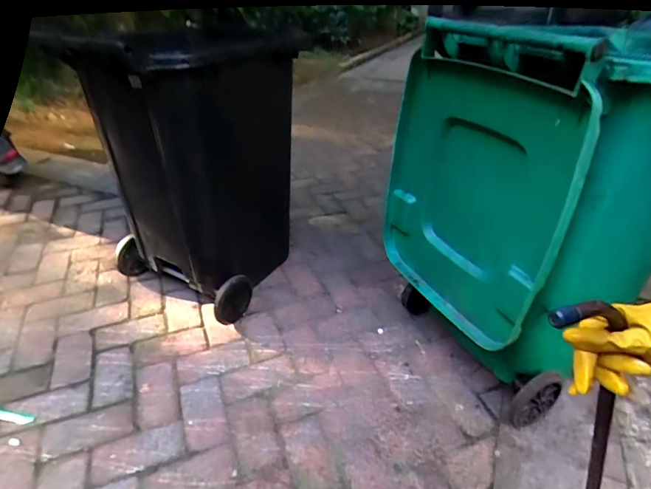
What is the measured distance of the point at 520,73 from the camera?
81.6cm

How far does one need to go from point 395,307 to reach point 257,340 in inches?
20.19

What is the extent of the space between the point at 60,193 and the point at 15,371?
1.336 metres

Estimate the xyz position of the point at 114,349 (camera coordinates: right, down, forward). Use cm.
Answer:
(-69.8, 34.7, 140.7)

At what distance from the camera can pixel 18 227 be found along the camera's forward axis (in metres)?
2.111

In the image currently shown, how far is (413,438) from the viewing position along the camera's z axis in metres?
1.147

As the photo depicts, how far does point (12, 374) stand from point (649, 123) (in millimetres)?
1774

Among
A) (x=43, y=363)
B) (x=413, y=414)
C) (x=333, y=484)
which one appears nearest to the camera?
(x=333, y=484)

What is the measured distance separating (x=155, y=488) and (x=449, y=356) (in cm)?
93.0

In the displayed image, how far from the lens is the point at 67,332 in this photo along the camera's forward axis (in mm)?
1469

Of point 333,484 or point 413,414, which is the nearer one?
point 333,484

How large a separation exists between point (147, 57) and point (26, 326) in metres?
1.082

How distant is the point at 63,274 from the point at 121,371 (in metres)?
0.695

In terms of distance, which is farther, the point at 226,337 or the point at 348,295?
the point at 348,295

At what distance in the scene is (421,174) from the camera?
1120 mm

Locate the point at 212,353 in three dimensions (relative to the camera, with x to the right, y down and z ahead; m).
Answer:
(-0.370, 0.356, 1.392)

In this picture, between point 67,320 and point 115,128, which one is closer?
point 115,128

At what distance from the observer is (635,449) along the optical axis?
1136mm

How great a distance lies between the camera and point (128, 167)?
1380mm

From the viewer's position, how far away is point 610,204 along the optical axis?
0.914 meters

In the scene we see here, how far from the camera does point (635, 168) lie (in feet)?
2.887

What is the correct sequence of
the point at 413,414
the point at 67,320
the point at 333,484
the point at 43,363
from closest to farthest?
the point at 333,484 → the point at 413,414 → the point at 43,363 → the point at 67,320

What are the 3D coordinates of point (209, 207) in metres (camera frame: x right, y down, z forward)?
(-0.396, -0.125, 1.453)
